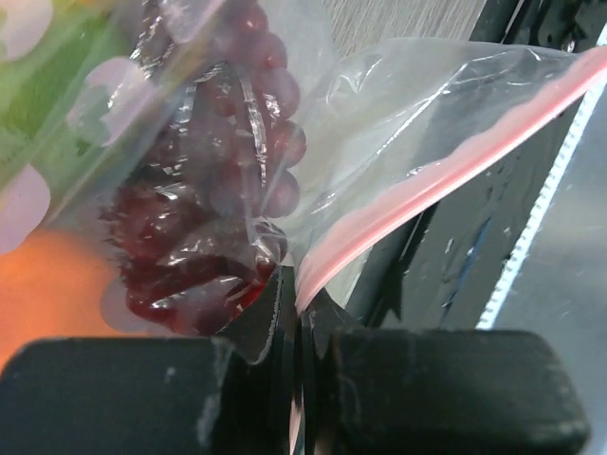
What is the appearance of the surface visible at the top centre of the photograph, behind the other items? It is a greyish-beige surface with a streaked, grain-like texture.
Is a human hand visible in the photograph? No, none is visible.
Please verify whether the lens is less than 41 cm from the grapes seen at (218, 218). Yep
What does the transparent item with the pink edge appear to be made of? Clear plastic.
